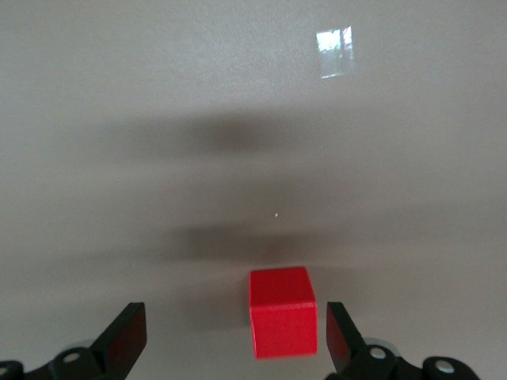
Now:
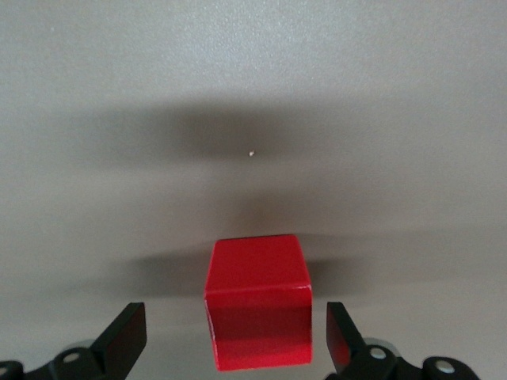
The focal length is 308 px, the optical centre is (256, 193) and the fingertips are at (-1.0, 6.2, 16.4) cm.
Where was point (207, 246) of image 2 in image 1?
[243, 275]
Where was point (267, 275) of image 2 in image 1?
[287, 296]
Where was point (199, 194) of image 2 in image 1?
[235, 235]
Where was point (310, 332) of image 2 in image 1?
[316, 334]
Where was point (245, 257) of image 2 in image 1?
[271, 284]
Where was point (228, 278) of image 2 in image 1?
[261, 298]
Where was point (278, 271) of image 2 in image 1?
[294, 294]
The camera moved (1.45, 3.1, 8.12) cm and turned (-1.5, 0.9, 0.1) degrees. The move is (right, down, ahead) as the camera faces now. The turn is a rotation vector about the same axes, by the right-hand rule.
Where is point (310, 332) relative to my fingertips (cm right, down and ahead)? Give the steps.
Match in image 1: (316, 334)
Lens distortion: small
Corrected for the turn = (316, 334) rotated by (1.5, -0.9, -0.1) degrees = (311, 324)
Disparity in y = 324 − 332 = -8 px, too small to triangulate
Estimated depth ≈ 14.4 cm
Right of the camera = (x − centre x) × depth ÷ focal length = (310 − 256) × 14.4 ÷ 308 = 2.5 cm
Down from the camera = (y − centre y) × depth ÷ focal length = (332 − 193) × 14.4 ÷ 308 = 6.5 cm
From the fingertips = (right, down, depth) − fingertips = (2.5, 6.5, 14.4) − (-1.0, 6.2, 16.4) = (3.5, 0.3, -2.0) cm
Would closing now pinch that exact spot? maybe
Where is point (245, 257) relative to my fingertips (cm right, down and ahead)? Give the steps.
Match in image 1: (271, 284)
Lens distortion: small, but the parallax is too slight for a reliable depth
Estimated depth ≈ 16.0 cm
Right of the camera = (x − centre x) × depth ÷ focal length = (245 − 256) × 16.0 ÷ 308 = -0.6 cm
Down from the camera = (y − centre y) × depth ÷ focal length = (257 − 193) × 16.0 ÷ 308 = 3.3 cm
From the fingertips = (right, down, depth) − fingertips = (-0.6, 3.3, 16.0) − (-1.0, 6.2, 16.4) = (0.4, -2.9, -0.4) cm
Would closing now pinch that exact spot? no
